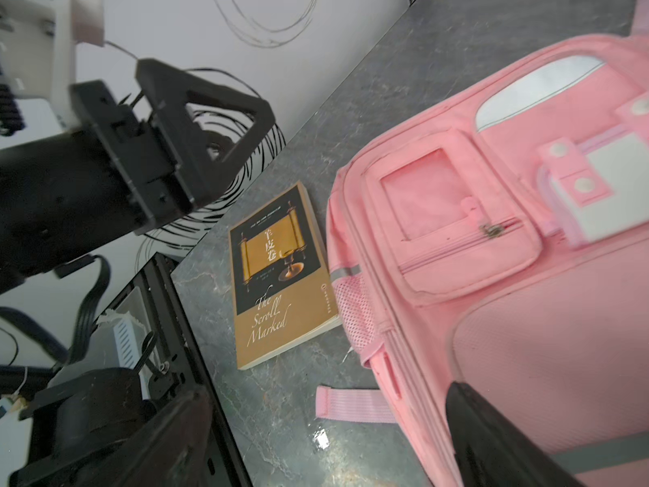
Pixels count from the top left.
> What is the distance between the camera and the book in cm?
35.6
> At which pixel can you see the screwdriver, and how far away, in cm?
not visible
> Along the viewing direction, how far away is pixel <222, 165> in cm?
14.9
